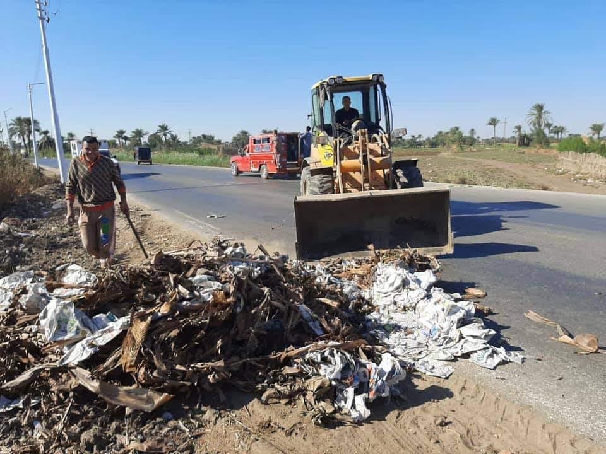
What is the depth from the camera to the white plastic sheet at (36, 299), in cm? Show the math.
Edges: (45, 284), (24, 310)
Actual size across the view ≈ 28.5 cm
Size in the image = √((45 − 24)² + (310 − 284)²) = 33 px
Focal length ≈ 470 px
Depth = focal length × actual size / size in the image = 470 × 28.5 / 33 = 405.9 cm
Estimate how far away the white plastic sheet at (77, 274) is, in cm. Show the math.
Edges: (62, 279), (96, 279)
Actual size across the view ≈ 34.7 cm
Size in the image = 96 − 62 = 34 px
Depth = focal length × actual size / size in the image = 470 × 34.7 / 34 = 479.7 cm
